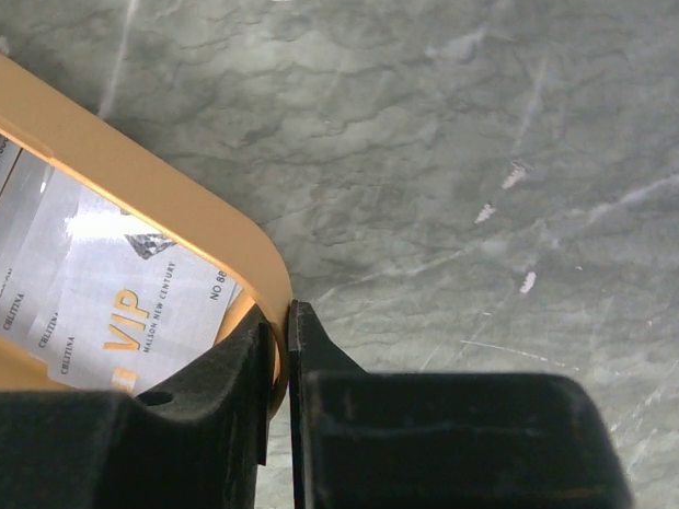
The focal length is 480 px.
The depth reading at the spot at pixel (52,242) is 0.150 m.
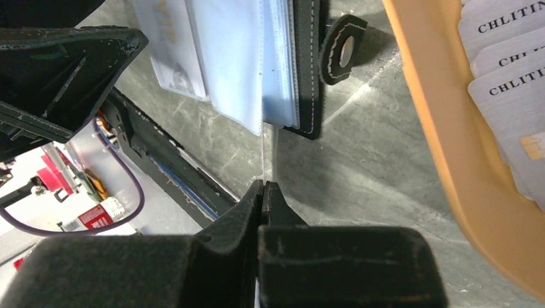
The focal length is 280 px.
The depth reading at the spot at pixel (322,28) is 0.123 m.
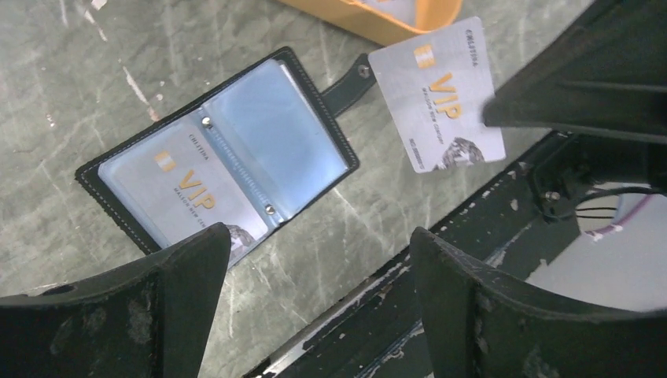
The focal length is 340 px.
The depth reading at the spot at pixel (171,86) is 0.215 m.
